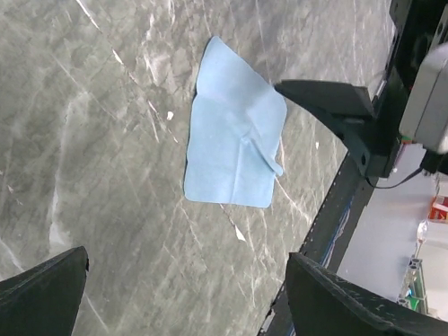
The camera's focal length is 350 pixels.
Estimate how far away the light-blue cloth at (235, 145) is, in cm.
32.0
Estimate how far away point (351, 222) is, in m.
0.54
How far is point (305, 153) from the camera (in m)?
0.42
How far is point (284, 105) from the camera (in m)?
0.38
